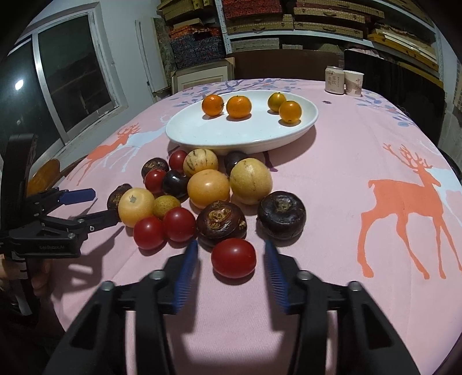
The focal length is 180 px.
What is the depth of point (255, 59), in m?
1.089
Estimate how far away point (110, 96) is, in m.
1.048
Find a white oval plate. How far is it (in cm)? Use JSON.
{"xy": [262, 132], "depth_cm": 25.7}
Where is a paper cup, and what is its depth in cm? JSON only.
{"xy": [353, 78], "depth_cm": 35.9}
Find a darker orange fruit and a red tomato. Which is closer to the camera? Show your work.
Darker orange fruit: pixel (212, 103), depth ≈ 30.7 cm
Red tomato: pixel (233, 257), depth ≈ 10.6 cm
Compare the depths: 10.6 < 30.7
Closer: red tomato
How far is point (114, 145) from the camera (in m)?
0.355
